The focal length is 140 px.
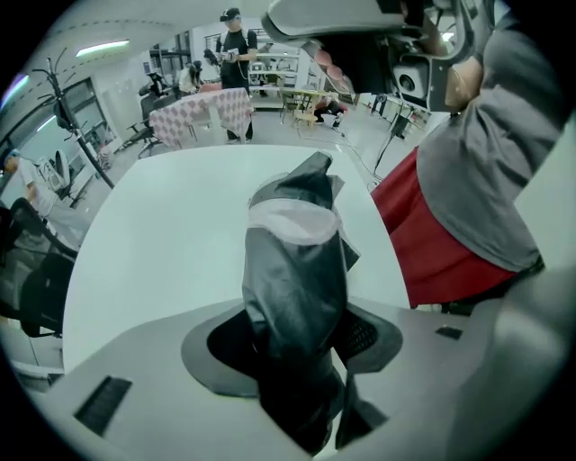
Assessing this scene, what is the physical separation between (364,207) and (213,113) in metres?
1.312

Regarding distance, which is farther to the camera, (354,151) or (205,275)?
(354,151)

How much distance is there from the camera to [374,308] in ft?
0.413

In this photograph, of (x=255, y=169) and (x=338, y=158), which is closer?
(x=255, y=169)

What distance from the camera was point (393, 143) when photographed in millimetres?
2250

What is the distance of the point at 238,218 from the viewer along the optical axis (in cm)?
17.3

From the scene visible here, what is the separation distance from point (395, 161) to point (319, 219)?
107.22 inches

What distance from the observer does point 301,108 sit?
6.719 feet

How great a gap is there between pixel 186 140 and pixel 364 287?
2.986m

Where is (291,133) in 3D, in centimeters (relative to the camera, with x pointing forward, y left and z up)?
(205.7, -1.2, 162.5)

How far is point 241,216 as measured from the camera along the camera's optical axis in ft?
0.573

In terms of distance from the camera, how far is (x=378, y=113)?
2.879 metres

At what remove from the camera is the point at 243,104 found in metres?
1.064

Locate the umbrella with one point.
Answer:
[296,262]

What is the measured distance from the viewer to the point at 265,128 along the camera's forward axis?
83.60 inches

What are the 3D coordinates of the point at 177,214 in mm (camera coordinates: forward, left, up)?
(168, 167, 20)

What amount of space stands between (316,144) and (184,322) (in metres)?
2.356

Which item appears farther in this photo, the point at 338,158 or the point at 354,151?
the point at 354,151
